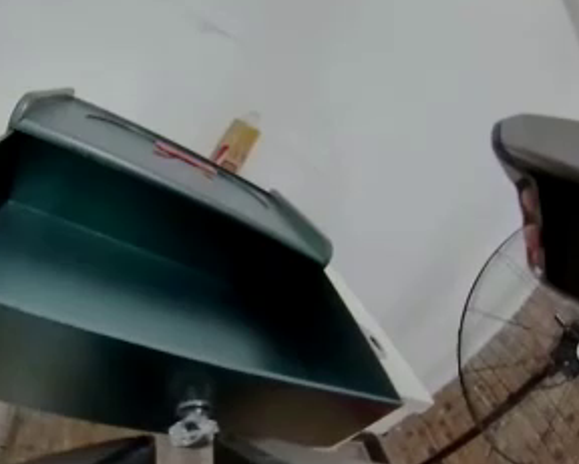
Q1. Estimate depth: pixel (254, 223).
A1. approximately 21.6 cm

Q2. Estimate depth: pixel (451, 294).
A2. approximately 136.9 cm

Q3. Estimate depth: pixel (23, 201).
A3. approximately 14.7 cm

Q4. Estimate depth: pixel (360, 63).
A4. approximately 76.9 cm

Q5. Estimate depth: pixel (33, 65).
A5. approximately 46.4 cm

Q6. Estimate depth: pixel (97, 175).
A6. approximately 16.4 cm

